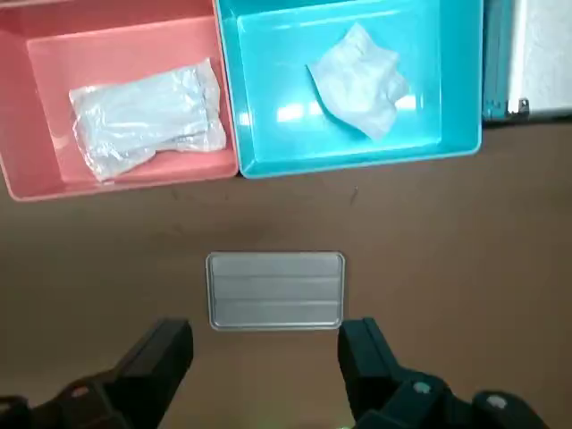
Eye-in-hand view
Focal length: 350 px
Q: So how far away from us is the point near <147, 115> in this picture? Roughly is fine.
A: Roughly 520 millimeters
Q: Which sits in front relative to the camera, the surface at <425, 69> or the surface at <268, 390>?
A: The surface at <425, 69>
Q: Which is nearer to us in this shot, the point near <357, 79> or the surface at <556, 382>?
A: The point near <357, 79>
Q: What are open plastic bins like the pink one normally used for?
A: They are used for holding and sorting items.
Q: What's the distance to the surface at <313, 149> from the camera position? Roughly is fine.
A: Roughly 555 millimeters
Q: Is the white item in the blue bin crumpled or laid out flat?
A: Crumpled
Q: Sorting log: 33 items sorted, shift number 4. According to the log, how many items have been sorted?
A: The log says 33 items have been sorted.
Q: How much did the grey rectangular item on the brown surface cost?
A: Can't tell from the photo
